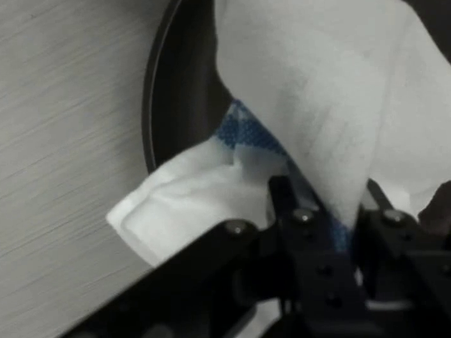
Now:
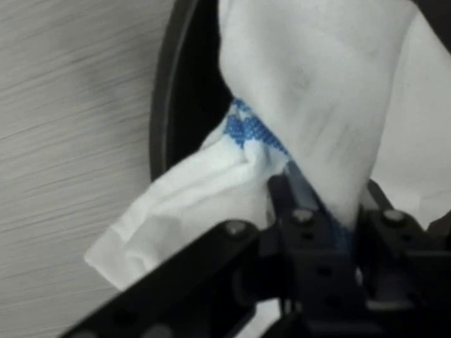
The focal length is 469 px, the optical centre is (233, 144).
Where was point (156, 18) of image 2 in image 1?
[131, 71]
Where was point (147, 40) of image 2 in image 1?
[126, 85]
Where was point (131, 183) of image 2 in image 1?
[123, 184]
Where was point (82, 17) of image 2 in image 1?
[83, 77]
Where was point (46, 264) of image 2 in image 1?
[60, 265]
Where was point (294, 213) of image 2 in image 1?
on the gripper
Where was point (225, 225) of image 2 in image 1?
on the gripper
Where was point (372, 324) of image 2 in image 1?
on the gripper
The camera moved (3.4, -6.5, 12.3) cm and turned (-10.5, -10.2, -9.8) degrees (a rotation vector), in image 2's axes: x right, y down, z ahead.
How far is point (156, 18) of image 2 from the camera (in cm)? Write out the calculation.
Same point in image 1: (131, 71)
Lens distortion: small
Without the rotation = (131, 71) rotated by (10.5, 10.2, 9.8) degrees = (235, -28)
Disparity in x = 235 - 156 = 79 px
Pixels from centre = 235 - 233 = 2 px
Depth = (focal length * move right - pixels from centre * move ahead) / disparity = (469 * 3.4 - 2 * 12.3) / 79 = (1594.6 - 24.6) / 79 = 1570 / 79 = 19.9 cm
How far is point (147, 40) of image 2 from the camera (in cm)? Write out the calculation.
Same point in image 1: (126, 85)
Lens distortion: small
Without the rotation = (126, 85) rotated by (10.5, 10.2, 9.8) degrees = (228, -14)
Disparity in x = 228 - 147 = 81 px
Pixels from centre = 228 - 233 = -5 px
Depth = (focal length * move right - pixels from centre * move ahead) / disparity = (469 * 3.4 - (-5) * 12.3) / 81 = (1594.6 - (-61.5)) / 81 = 1656.1 / 81 = 20.4 cm
